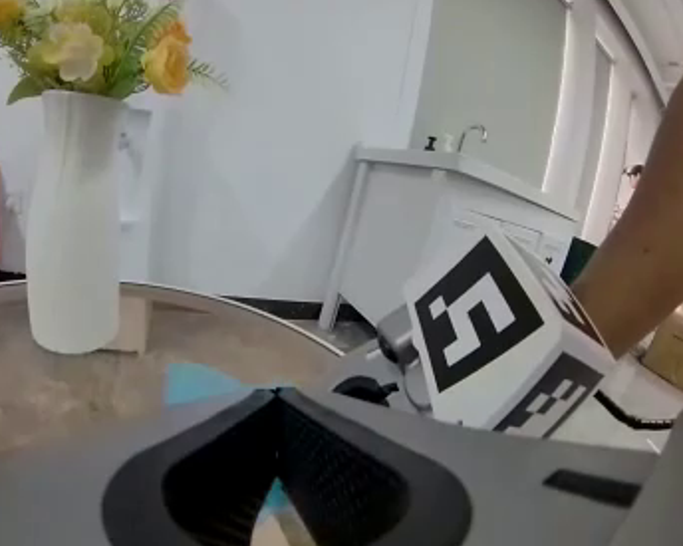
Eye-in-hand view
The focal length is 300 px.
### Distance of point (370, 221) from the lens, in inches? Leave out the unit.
45.7

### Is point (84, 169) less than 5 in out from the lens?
No.

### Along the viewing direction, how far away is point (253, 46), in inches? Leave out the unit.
34.5

